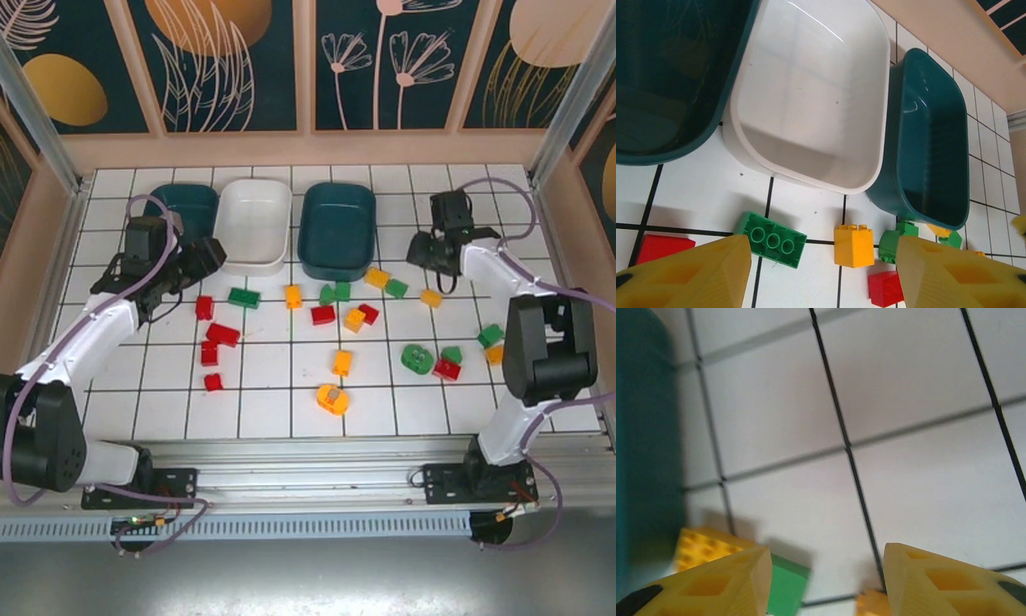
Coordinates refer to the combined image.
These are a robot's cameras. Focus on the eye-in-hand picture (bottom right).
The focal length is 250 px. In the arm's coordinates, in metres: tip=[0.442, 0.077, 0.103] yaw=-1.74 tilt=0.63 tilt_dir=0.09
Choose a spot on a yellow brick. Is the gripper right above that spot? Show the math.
Yellow brick: pixel (699, 545)
Going straight down, the gripper lands at: (848, 531)
Error right in the picture ≈ -0.100 m
Error up in the picture ≈ -0.008 m
Picture right, in the arm's axes = (cos(yaw), sin(yaw)) = (cos(-1.74), sin(-1.74)) = (-0.168, -0.986)
Picture up, in the arm's axes = (-sin(yaw), cos(yaw)) = (0.986, -0.168)
Move = error right × picture right + error up × picture up = -0.100 × (-0.168, -0.986) + (-0.008) × (0.986, -0.168) = (0.009, 0.100) m
Goal = tip + move = (0.442, 0.077) + (0.009, 0.100) = (0.451, 0.177) m
Length of the move = √(0.009² + 0.100²) = 0.100 m
Lined up (within 0.02 m)? 0.100 ≥ 0.02, so no
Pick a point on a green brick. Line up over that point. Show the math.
Green brick: pixel (787, 584)
Going straight down, the gripper lands at: (848, 531)
Error right in the picture ≈ -0.039 m
Error up in the picture ≈ -0.032 m
Picture right, in the arm's axes = (cos(yaw), sin(yaw)) = (cos(-1.74), sin(-1.74)) = (-0.168, -0.986)
Picture up, in the arm's axes = (-sin(yaw), cos(yaw)) = (0.986, -0.168)
Move = error right × picture right + error up × picture up = -0.039 × (-0.168, -0.986) + (-0.032) × (0.986, -0.168) = (-0.025, 0.044) m
Goal = tip + move = (0.442, 0.077) + (-0.025, 0.044) = (0.417, 0.121) m
Length of the move = √((-0.025)² + 0.044²) = 0.051 m
Lined up already (within 0.02 m)? 0.051 ≥ 0.02, so no
